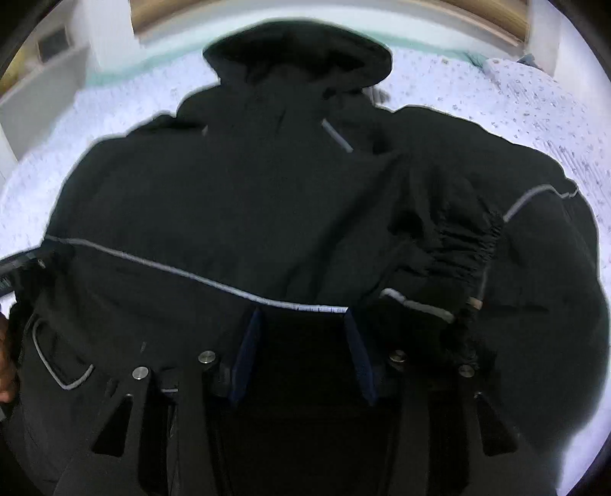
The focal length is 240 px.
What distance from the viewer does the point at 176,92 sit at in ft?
1.22

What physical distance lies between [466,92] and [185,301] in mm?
608

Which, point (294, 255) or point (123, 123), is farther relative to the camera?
point (123, 123)

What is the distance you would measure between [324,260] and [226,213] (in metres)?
0.07

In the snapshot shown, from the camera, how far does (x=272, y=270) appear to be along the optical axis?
0.442 feet

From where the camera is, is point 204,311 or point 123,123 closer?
point 204,311

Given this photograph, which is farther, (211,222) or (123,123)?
(123,123)

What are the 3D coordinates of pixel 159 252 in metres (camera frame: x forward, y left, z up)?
(0.138, 0.099, 0.001)

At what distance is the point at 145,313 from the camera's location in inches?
4.98

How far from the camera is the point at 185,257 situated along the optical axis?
136 millimetres

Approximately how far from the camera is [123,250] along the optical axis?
140 millimetres

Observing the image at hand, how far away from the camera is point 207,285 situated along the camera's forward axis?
13.3 cm

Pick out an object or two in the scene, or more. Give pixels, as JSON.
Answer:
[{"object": "gathered sleeve cuff", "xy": [465, 251]}]

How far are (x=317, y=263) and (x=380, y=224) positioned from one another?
0.04 metres

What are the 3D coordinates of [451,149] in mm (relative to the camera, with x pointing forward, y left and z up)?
(141, -110, 79)

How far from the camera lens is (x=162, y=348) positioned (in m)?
0.12

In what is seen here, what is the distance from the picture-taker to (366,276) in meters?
0.13

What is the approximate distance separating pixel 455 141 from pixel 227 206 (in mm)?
178
